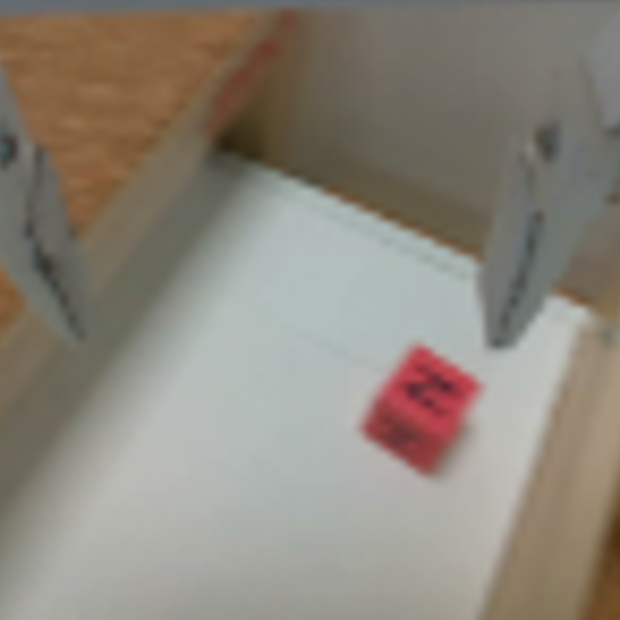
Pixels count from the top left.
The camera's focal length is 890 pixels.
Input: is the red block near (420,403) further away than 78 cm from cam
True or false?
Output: false
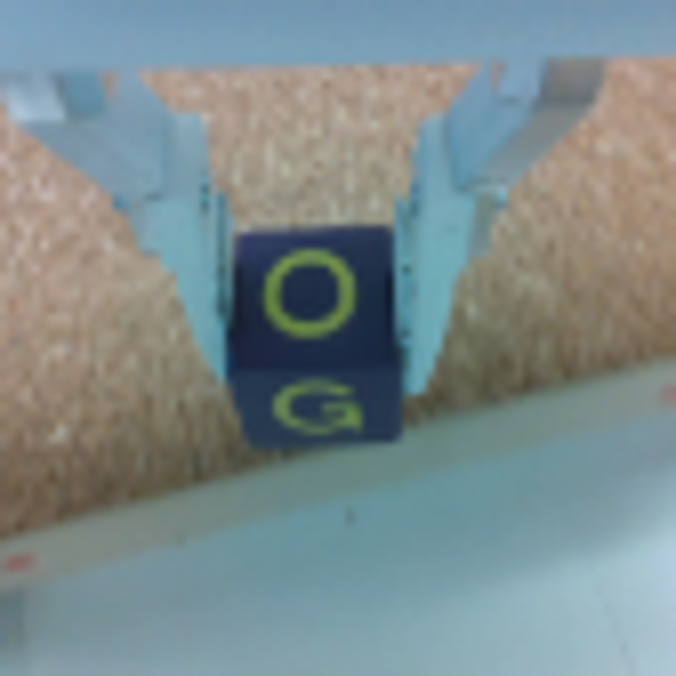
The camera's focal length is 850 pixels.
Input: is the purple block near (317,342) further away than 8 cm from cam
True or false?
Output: true
